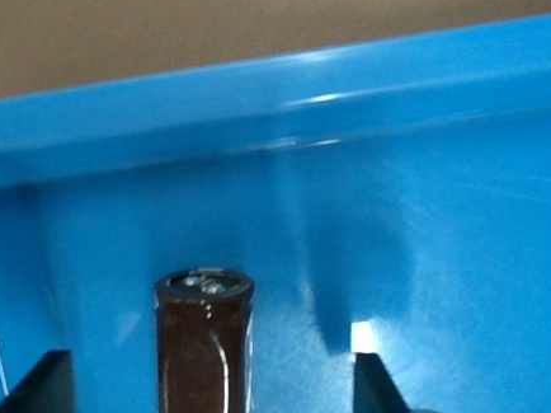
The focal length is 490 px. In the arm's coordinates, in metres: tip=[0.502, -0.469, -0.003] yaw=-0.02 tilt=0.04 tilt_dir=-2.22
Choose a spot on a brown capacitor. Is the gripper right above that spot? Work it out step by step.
Brown capacitor: at (206, 375)
Where the gripper would land: (213, 380)
Gap right in the image: about 0.001 m
Gap up in the image: about 0.014 m
Image right, in the arm's axes = (cos(yaw), sin(yaw)) = (cos(-0.02), sin(-0.02)) = (1.000, -0.020)
Image up, in the arm's axes = (-sin(yaw), cos(yaw)) = (0.020, 1.000)
Move = gap right * image right + gap up * image up = 0.001 * (1.000, -0.020) + 0.014 * (0.020, 1.000) = (0.001, 0.014) m
Target = tip + move = (0.502, -0.469) + (0.001, 0.014) = (0.503, -0.455) m
Distance to move = sqrt(0.001^2 + 0.014^2) = 0.014 m
Lined up (within 0.02 m)? 0.014 < 0.02, so yes
